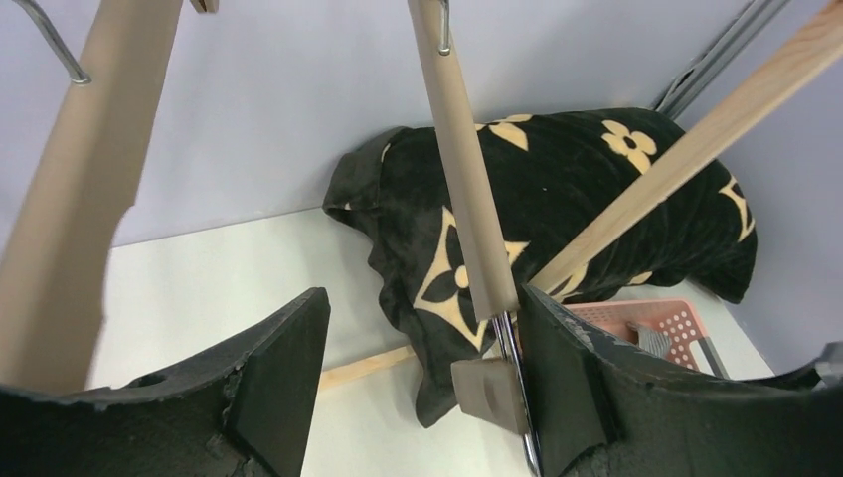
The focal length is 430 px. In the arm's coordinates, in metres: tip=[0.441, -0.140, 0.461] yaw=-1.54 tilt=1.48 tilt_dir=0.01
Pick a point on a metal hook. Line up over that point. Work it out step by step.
Metal hook: pixel (80, 79)
Going straight down, the gripper lands at: (347, 460)
Gap right in the picture ≈ -0.112 m
Gap up in the picture ≈ 0.043 m
Picture right, in the arm's axes = (cos(yaw), sin(yaw)) = (cos(-1.54), sin(-1.54)) = (0.031, -1.000)
Picture up, in the arm's axes = (-sin(yaw), cos(yaw)) = (1.000, 0.031)
Move = gap right * picture right + gap up * picture up = -0.112 * (0.031, -1.000) + 0.043 * (1.000, 0.031) = (0.040, 0.113) m
New position = tip + move = (0.441, -0.140) + (0.040, 0.113) = (0.481, -0.027) m
Length of the move = sqrt(0.040^2 + 0.113^2) = 0.120 m
Lined up already (within 0.02 m)? 0.120 >= 0.02, so no
